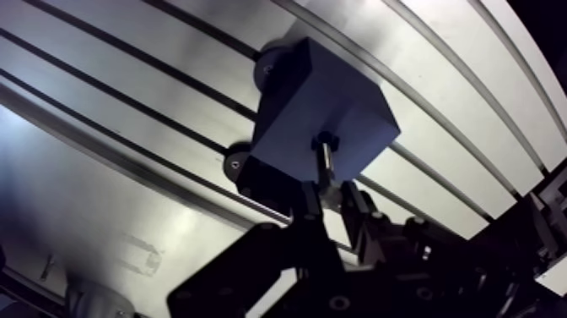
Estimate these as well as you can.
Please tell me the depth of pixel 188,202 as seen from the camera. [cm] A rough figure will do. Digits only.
35
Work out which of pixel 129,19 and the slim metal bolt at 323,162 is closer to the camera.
slim metal bolt at 323,162
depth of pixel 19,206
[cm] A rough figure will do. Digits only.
39
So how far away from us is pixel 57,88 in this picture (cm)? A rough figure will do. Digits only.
27
